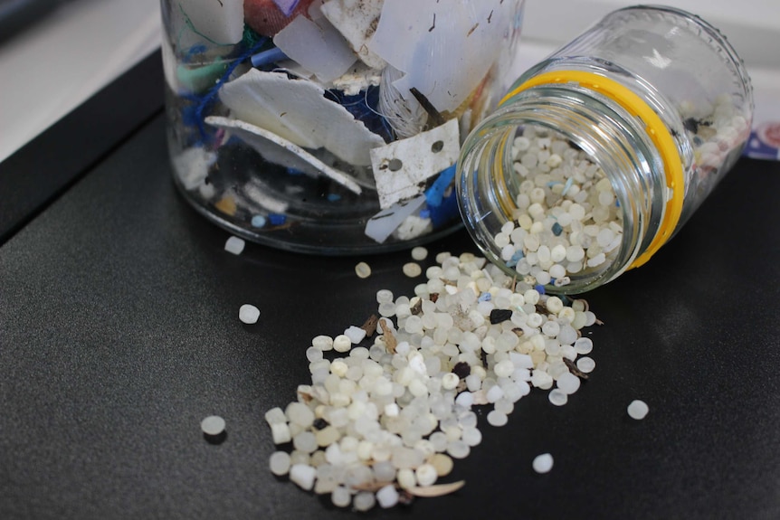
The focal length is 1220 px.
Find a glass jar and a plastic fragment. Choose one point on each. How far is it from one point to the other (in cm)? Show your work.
Glass jar: at (605, 147), depth ≈ 27.5 cm
Plastic fragment: at (299, 114), depth ≈ 28.4 cm
Gap in the image plane ≈ 7.0 cm
Depth gap = 28.4 - 27.5 = 0.9 cm
Total distance = √(gap in the image plane² + depth gap²) = √(7.0² + 0.9²) = 7.1 cm
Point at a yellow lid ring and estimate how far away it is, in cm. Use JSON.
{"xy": [651, 130], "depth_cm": 27.9}
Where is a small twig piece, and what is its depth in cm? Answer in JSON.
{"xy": [436, 489], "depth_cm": 25.5}
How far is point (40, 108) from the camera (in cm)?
37.5
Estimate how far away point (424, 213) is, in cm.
30.9
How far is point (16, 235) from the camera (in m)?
0.314
